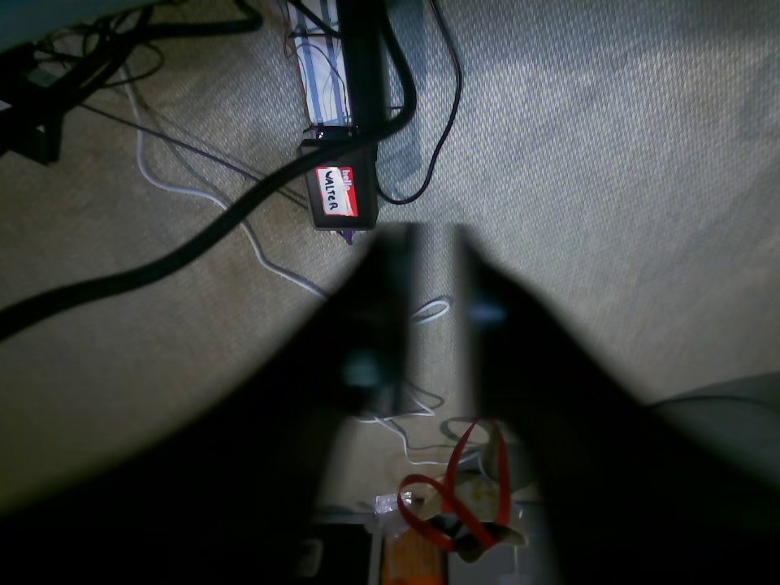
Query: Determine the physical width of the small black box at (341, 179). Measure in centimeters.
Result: roughly 9.5 centimeters
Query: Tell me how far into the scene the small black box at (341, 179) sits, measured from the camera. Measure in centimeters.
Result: roughly 60.6 centimeters
